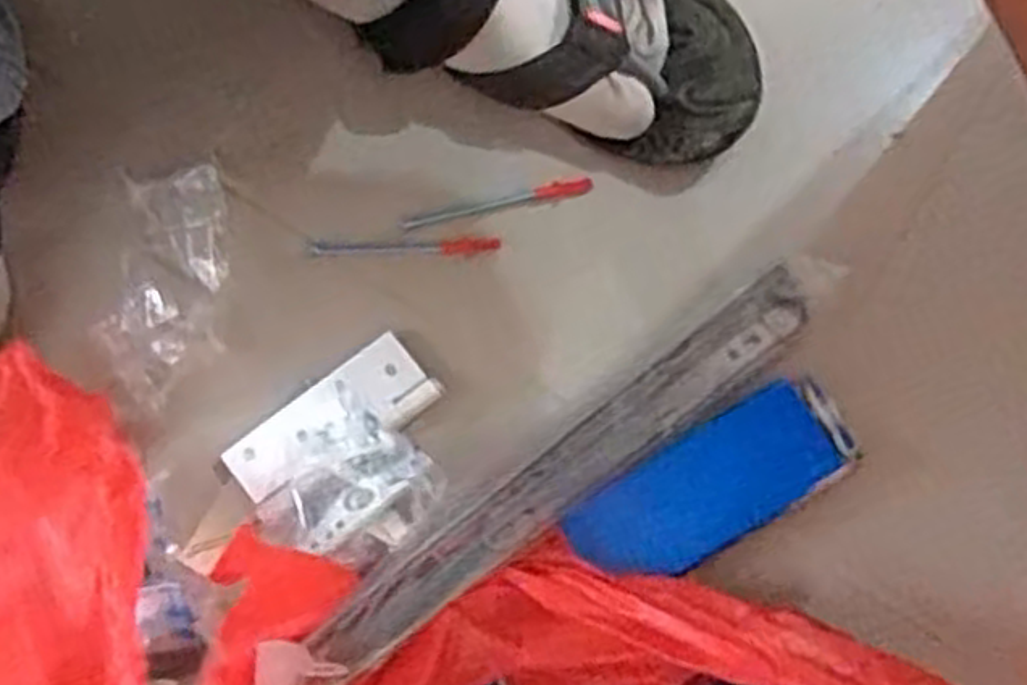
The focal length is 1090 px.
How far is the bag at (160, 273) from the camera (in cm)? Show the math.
Opposite edges: (181, 169), (149, 414)
True size ≈ 12.0 cm
Apparent size = √((181 - 149)² + (414 - 169)²) = 247 px
Depth = focal length × true size / apparent size = 1090 × 12.0 / 247 = 53.0 cm
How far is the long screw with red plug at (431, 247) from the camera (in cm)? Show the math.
Opposite edges: (309, 245), (501, 245)
True size ≈ 9.7 cm
Apparent size = 501 - 309 = 192 px
Depth = focal length × true size / apparent size = 1090 × 9.7 / 192 = 55.1 cm
